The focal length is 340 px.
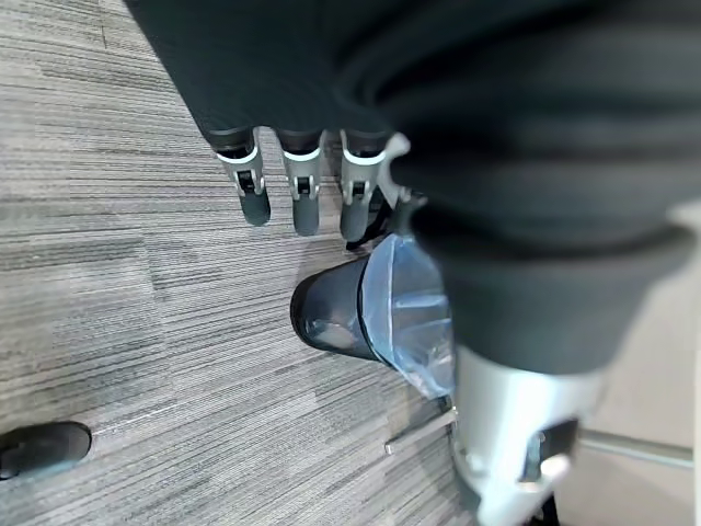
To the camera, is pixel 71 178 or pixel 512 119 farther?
pixel 71 178

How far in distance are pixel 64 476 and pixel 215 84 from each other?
64.1 centimetres

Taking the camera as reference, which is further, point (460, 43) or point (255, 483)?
point (255, 483)

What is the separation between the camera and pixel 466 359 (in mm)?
71

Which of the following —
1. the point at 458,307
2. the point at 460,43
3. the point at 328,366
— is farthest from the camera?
the point at 328,366

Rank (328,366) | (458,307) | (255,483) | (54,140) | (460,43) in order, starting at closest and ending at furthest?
(460,43)
(458,307)
(54,140)
(255,483)
(328,366)

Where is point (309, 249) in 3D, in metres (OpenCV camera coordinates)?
(-0.107, -0.075, 0.754)

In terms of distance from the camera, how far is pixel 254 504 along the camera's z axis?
0.628m

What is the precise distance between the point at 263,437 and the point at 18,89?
68.2 cm

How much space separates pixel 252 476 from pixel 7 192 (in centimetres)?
58.8

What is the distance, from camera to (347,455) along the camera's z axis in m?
0.753

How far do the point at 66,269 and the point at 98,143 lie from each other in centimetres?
20.8

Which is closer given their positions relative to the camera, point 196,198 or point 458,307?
point 458,307

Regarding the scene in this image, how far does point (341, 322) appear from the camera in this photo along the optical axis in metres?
0.589

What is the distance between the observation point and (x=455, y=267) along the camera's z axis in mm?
66

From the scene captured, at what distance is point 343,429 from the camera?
0.753 m

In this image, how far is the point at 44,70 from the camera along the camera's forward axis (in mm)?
521

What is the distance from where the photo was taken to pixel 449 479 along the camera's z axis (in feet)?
3.018

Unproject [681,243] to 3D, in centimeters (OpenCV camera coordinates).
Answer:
(4.8, -0.6, 5.1)

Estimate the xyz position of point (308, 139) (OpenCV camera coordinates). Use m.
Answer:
(-0.017, -0.049, 0.116)

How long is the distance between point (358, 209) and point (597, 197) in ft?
0.383

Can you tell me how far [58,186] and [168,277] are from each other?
19.8 centimetres

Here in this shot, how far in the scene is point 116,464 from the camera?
0.517 meters
